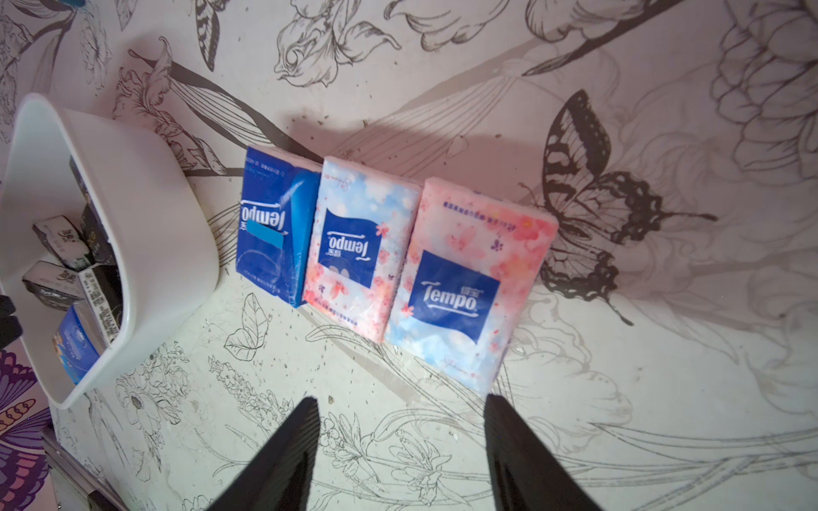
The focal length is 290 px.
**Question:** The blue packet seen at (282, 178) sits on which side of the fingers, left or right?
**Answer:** left

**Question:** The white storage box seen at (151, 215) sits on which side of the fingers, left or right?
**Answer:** left

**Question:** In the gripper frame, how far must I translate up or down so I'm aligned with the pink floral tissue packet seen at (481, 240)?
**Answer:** up by 4cm

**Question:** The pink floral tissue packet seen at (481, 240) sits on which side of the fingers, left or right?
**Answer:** right

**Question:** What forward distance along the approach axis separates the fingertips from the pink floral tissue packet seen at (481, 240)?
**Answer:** approximately 4cm

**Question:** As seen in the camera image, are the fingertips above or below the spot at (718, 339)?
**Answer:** below

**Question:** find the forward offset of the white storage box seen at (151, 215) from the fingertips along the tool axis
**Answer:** approximately 11cm

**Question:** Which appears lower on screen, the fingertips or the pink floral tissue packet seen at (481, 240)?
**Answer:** the fingertips

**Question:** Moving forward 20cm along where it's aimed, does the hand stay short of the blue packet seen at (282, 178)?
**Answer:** no

